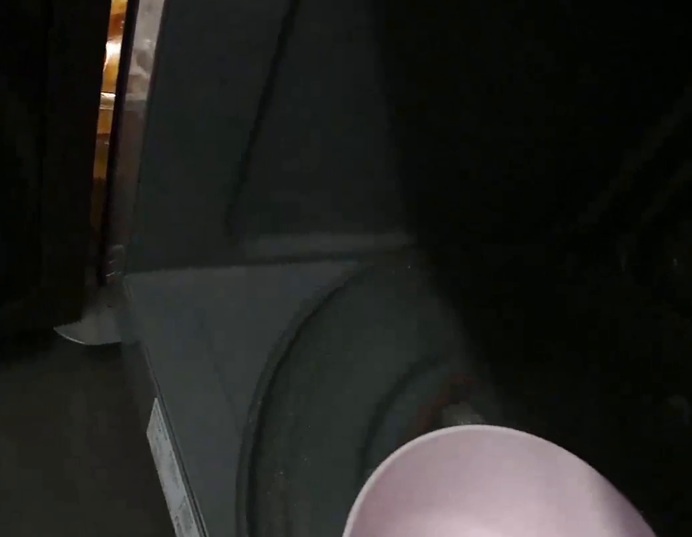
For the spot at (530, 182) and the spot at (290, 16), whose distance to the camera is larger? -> That would be the spot at (530, 182).
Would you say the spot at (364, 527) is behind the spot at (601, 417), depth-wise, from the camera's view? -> Nope
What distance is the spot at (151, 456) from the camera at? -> Its depth is about 10.3 inches.
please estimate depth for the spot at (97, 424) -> Depth: 10.4 inches.
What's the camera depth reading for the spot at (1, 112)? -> I'd say 7.8 inches.
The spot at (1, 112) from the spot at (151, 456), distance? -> It's about 5.6 inches.
